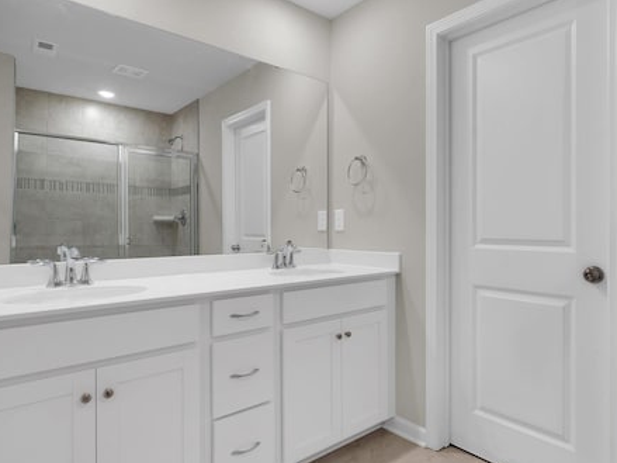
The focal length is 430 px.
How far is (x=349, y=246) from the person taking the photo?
2512 millimetres

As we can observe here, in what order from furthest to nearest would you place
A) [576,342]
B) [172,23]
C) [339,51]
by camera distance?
1. [339,51]
2. [172,23]
3. [576,342]

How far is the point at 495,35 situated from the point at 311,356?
1.64m

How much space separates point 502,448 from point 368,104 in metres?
1.82

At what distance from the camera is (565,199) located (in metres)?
1.63

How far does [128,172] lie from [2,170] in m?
0.46

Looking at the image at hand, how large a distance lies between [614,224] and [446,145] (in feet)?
2.75

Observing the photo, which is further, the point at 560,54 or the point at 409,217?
the point at 409,217

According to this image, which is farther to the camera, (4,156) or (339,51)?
(339,51)

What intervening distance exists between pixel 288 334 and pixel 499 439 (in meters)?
1.07

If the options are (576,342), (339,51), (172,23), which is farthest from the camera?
(339,51)

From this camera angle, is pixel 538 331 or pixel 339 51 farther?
pixel 339 51

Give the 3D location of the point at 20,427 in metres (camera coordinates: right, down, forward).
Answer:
(-0.77, 0.53, 1.23)

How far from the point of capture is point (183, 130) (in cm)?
217

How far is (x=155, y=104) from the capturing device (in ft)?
6.93

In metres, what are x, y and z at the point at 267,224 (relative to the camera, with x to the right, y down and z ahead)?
(-0.22, -0.04, 2.47)

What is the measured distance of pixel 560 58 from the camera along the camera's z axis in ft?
5.39

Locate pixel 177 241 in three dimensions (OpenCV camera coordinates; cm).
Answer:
(-62, 5, 214)

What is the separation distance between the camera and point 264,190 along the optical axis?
2472 mm

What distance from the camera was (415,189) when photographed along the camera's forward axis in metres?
2.13

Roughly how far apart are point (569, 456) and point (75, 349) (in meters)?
1.82

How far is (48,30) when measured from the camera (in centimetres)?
181

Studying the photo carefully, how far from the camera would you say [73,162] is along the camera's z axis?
1900 millimetres
